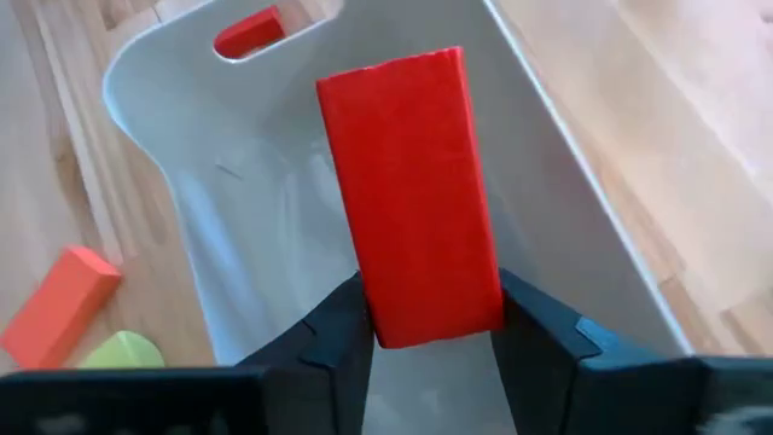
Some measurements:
narrower than 1 centimetre, the red bar? Write 1 for yes and 0 for no.
0
Roughly how long would you say the red bar is? Reply in plain English.
End to end, the red bar spans about 5.8 centimetres.
Give the depth of the red bar relative to the camera. Reply in plain English.
The red bar has a depth from the camera of 7.9 centimetres.
